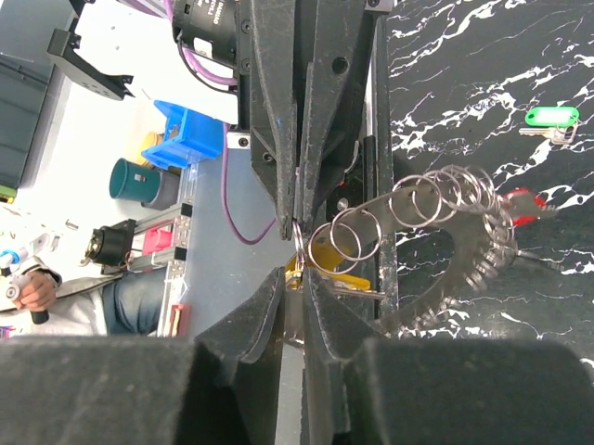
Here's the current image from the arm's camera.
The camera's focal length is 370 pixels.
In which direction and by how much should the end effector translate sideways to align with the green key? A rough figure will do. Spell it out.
right twenty-seven centimetres
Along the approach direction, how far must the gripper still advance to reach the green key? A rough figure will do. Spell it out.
twenty-six centimetres
